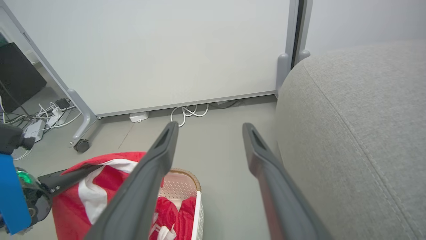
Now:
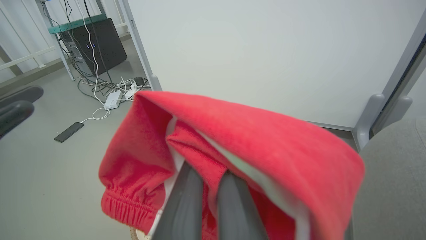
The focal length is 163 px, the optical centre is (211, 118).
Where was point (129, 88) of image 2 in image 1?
[51, 114]
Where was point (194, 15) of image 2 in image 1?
[91, 13]
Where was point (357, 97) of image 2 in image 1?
[268, 61]
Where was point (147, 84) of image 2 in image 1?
[71, 105]
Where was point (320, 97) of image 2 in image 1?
[239, 69]
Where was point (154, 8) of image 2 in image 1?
[44, 15]
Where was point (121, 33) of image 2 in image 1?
[34, 60]
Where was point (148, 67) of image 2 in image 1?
[61, 82]
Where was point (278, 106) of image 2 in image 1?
[208, 88]
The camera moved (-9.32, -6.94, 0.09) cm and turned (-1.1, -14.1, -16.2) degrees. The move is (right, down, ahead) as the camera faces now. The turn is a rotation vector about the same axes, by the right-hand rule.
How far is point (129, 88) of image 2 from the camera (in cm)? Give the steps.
Match in image 1: (51, 114)
Lens distortion: too large to triangulate
Depth by eye ≈ 130.1 cm
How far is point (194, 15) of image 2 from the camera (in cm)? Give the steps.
Match in image 1: (91, 13)
Lens distortion: too large to triangulate
Depth by eye ≈ 61.1 cm
